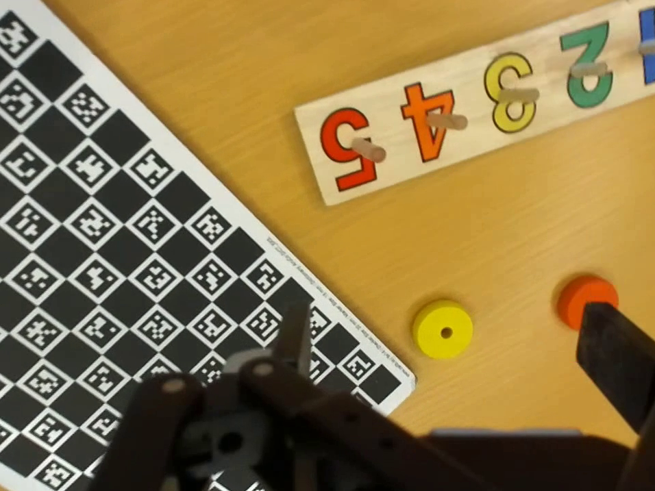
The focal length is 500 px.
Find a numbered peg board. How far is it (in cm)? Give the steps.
Location: (379, 111)
Edges: (485, 45), (517, 141)
Size in the image = sqrt((517 - 485)**2 + (141 - 45)**2) = 101 px
Physical size ~ 5.3 cm
Depth = focal length * physical size / size in the image = 500 * 5.3 / 101 = 26.2 cm
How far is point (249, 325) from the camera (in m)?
0.281
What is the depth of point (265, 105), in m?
0.257
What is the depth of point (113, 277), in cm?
25.8
